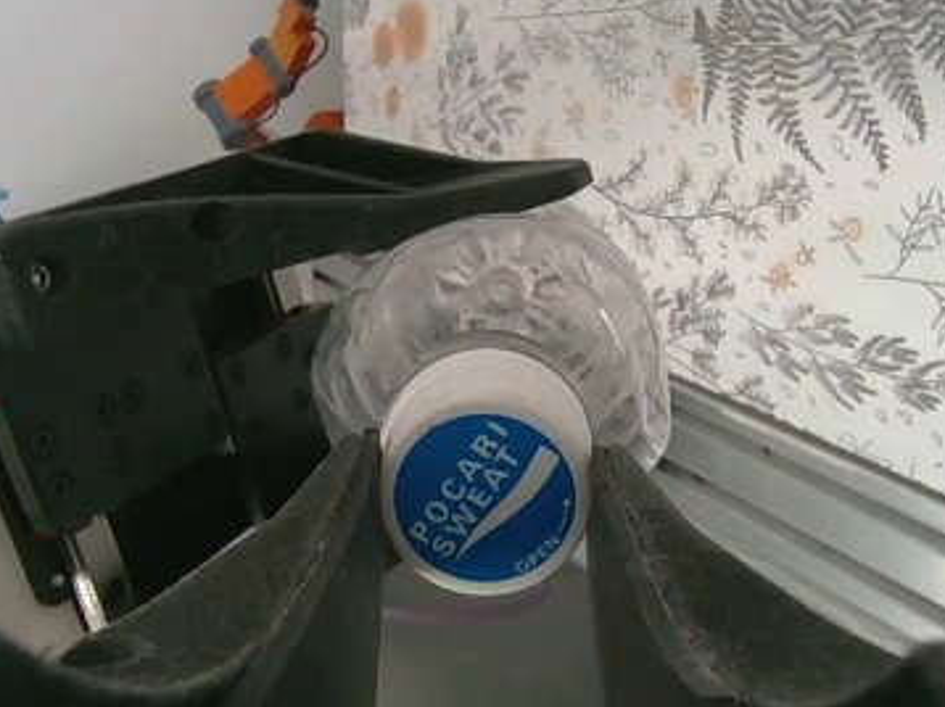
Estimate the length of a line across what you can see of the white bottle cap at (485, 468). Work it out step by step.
True span: about 3.4 cm
Opposite edges: (485, 349), (485, 594)
Span in pixels = 594 - 349 = 245 px
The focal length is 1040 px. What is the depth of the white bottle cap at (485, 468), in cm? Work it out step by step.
Distance from the camera = focal length * true span / span in pixels = 1040 * 3.4 / 245 = 14.4 cm
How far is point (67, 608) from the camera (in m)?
0.217
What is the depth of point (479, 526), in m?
0.146
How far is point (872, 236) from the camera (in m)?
0.392
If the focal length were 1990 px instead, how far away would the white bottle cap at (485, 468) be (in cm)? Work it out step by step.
Distance from the camera = focal length * true span / span in pixels = 1990 * 3.4 / 245 = 27.6 cm
